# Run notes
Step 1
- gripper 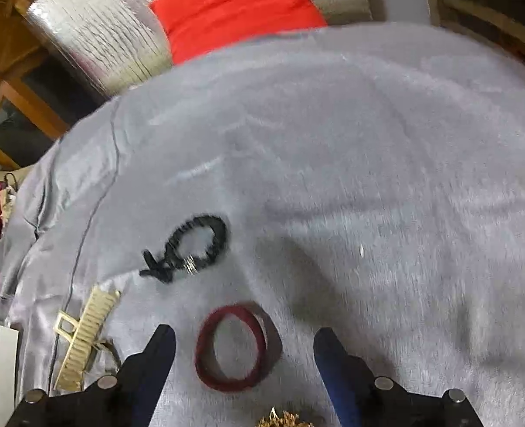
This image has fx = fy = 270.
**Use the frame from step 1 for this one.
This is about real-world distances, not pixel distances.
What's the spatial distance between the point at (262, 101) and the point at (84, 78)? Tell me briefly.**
Looks like 34.5 inches.

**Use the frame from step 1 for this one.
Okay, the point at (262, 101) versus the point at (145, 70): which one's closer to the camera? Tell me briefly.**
The point at (262, 101), I think.

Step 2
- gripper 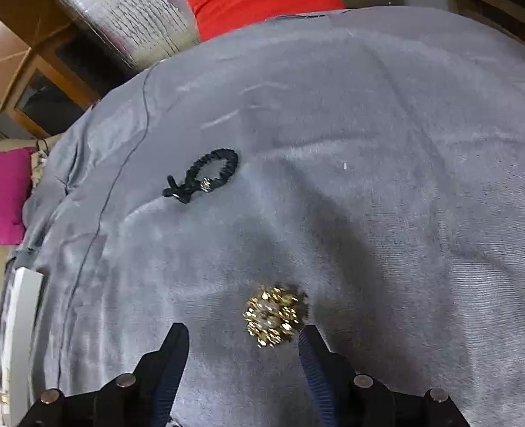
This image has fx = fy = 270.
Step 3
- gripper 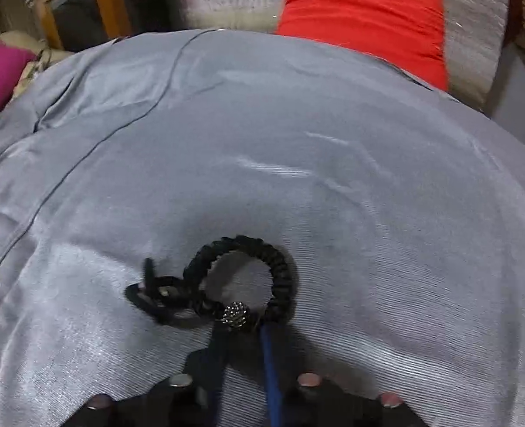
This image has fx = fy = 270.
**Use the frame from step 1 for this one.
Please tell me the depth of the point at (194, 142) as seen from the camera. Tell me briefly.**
Roughly 13.4 inches from the viewpoint.

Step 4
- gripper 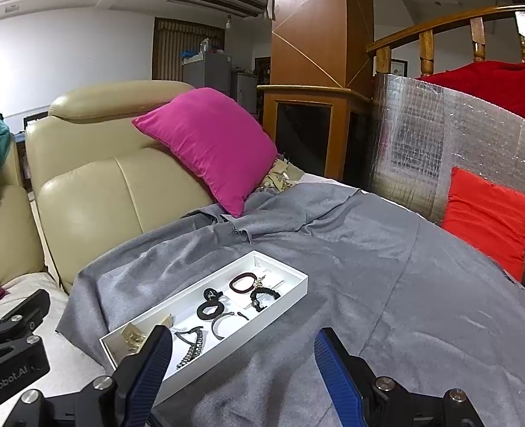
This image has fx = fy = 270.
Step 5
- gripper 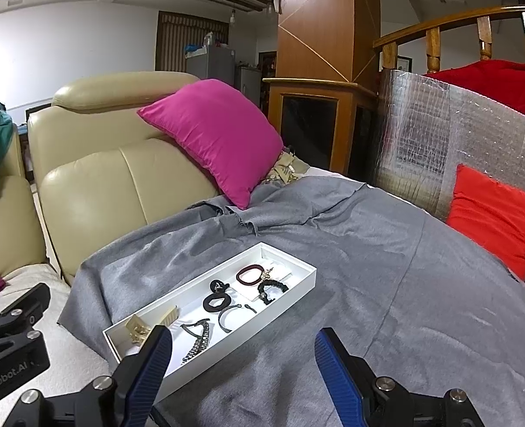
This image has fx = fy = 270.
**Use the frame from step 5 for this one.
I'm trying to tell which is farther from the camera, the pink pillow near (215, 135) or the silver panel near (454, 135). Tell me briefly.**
The more distant is the silver panel.

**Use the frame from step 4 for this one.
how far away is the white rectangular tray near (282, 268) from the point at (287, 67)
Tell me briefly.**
They're about 38.4 inches apart.

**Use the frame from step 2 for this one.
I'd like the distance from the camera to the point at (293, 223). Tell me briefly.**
It's 7.3 inches away.

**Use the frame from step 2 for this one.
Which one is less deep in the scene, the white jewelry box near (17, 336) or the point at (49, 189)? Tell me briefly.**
The white jewelry box near (17, 336), it seems.

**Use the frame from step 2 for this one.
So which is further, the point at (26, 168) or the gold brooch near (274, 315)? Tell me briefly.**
It would be the point at (26, 168).

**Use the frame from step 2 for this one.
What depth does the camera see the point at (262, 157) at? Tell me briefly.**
Close to 9.6 inches.

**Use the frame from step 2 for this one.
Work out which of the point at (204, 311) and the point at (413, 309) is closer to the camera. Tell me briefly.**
The closer one is the point at (413, 309).

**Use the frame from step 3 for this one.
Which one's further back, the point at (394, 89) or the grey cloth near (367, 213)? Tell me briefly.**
Looks like the point at (394, 89).

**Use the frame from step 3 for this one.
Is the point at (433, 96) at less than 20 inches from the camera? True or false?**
True

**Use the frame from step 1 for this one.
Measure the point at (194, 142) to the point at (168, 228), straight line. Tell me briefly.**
Roughly 5.4 inches in a straight line.

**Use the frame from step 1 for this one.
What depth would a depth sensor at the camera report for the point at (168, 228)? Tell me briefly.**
It's 10.1 inches away.

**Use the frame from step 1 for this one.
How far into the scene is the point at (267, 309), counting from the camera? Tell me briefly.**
It's about 6.3 inches away.

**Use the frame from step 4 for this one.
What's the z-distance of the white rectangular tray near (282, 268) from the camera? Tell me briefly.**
Close to 19.2 inches.

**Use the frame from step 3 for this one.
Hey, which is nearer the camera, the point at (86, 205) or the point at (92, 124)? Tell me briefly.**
I'd say the point at (86, 205).

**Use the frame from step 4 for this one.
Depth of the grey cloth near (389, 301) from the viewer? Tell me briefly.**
Maybe 19.0 inches.

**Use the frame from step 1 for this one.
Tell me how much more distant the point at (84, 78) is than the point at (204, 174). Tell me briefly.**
The point at (84, 78) is farther by 18.9 inches.

